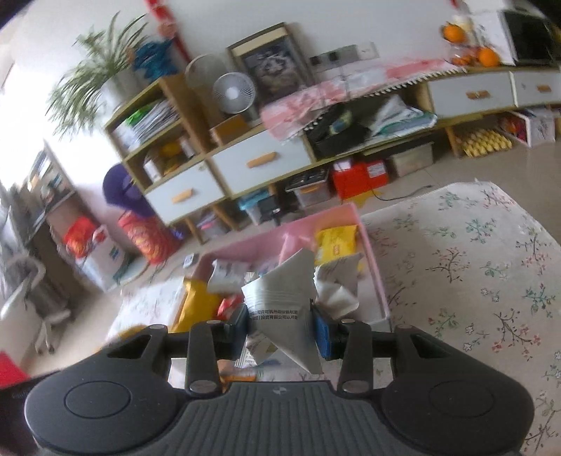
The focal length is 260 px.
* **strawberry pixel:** not visible
* **the tablecloth at <473, 262> camera distance (centimetres):** 22.6
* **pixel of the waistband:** not found
* **the pink box at <371, 253> depth (centimetres):** 24.8
